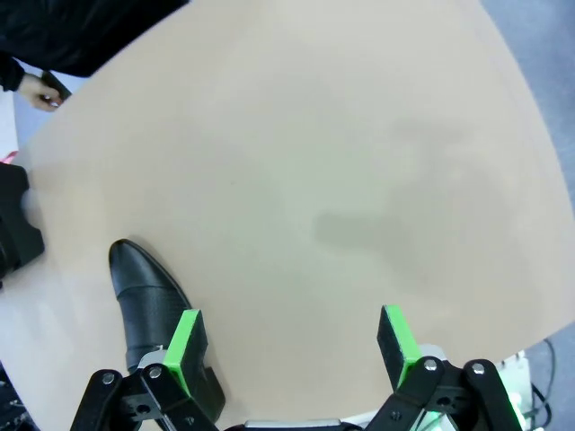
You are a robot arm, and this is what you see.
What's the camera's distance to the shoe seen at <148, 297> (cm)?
Around 36.7cm
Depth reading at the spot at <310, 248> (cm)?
Around 36.1cm
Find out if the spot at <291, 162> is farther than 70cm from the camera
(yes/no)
No
